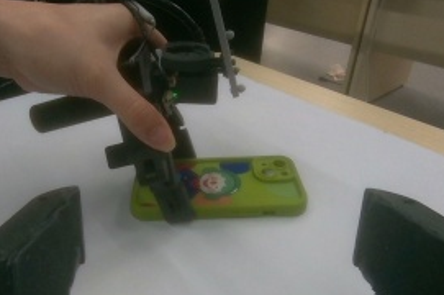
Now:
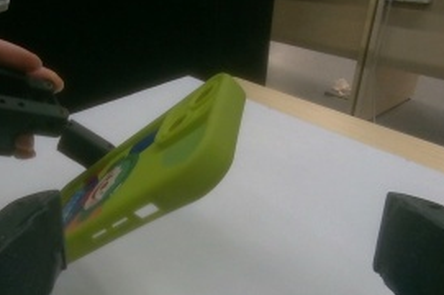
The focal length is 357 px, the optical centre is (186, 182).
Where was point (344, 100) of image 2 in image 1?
[339, 85]
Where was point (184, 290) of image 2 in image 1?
[163, 244]
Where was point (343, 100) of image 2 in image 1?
[337, 85]
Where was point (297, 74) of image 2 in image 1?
[293, 58]
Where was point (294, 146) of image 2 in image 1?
[278, 118]
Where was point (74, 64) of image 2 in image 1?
hidden
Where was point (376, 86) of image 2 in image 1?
[369, 71]
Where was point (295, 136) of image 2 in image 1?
[280, 109]
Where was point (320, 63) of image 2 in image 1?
[316, 47]
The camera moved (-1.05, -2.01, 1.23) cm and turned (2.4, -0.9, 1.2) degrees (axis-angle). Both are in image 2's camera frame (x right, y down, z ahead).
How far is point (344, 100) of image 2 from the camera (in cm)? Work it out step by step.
Same point in image 1: (339, 85)
Lens distortion: small
Corrected for the turn = (339, 85) rotated by (-2.4, 0.9, -1.2) degrees = (342, 97)
Disparity in y = 97 - 100 = -3 px, too small to triangulate
Depth ≈ 198.8 cm
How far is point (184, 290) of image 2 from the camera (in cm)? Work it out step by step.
Same point in image 1: (163, 244)
Lens distortion: small
Corrected for the turn = (163, 244) rotated by (-2.4, 0.9, -1.2) degrees = (170, 260)
Disparity in y = 260 - 290 = -30 px
Pixels from centre = 260 - 182 = 78 px
Depth = (focal length · move down - pixels from centre · move ahead) / disparity = (357 · (-2.01) - 78 · 1.23) / (-30) = (-717.57 - 95.94) / (-30) = -813.51 / (-30) = 27.1 cm
